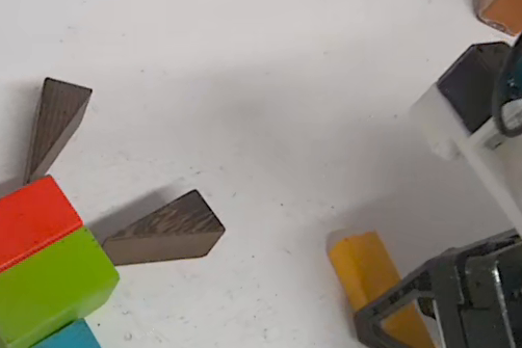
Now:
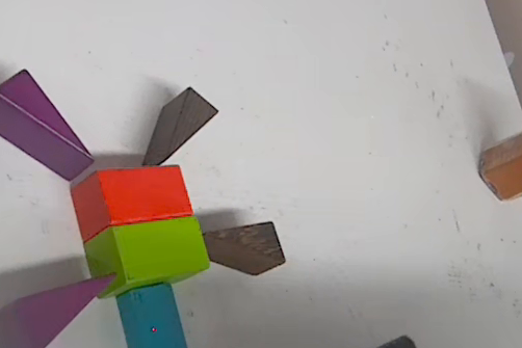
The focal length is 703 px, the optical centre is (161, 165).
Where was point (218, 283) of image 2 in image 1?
[158, 284]
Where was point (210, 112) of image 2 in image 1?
[81, 95]
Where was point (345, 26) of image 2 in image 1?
out of view
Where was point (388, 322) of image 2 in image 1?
[401, 238]
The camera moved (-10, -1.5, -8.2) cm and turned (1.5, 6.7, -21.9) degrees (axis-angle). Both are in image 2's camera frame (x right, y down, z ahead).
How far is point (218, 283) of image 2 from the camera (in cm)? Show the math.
Match in image 1: (158, 284)
Lens distortion: small, but non-square pixels can throw off triangulation
Depth ≈ 43.7 cm
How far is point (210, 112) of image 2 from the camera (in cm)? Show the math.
Match in image 1: (81, 95)
Lens distortion: small
Without the rotation = (81, 95) rotated by (-1.5, -6.7, 21.9) degrees = (28, 71)
Shift in x = 28 − 210 = -182 px
Pixels from centre = 28 − 161 = -133 px
Depth = (focal length × move right − pixels from centre × move ahead) / shift = (703 × (-10) − (-133) × (-8.2)) / (-182) = (-7030 − 1090.6) / (-182) = -8120.6 / (-182) = 44.6 cm
